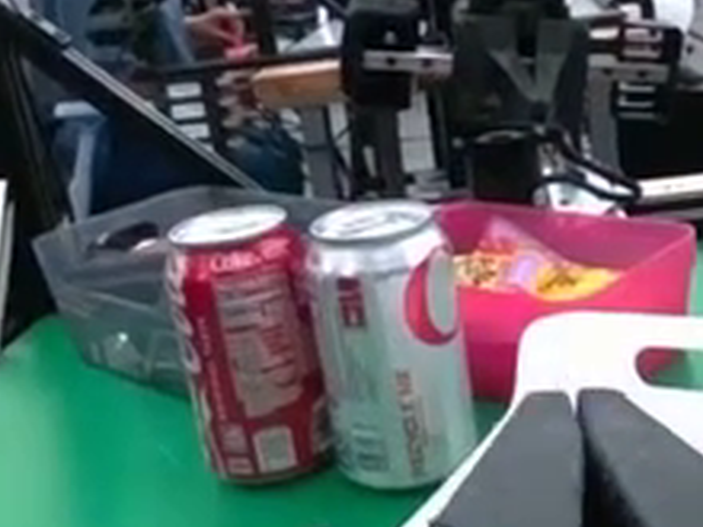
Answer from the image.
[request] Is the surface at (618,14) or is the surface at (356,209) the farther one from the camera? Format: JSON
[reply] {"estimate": "surface at (618,14)"}
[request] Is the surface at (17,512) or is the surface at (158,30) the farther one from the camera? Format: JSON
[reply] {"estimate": "surface at (158,30)"}
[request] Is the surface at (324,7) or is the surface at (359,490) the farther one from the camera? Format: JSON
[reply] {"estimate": "surface at (324,7)"}
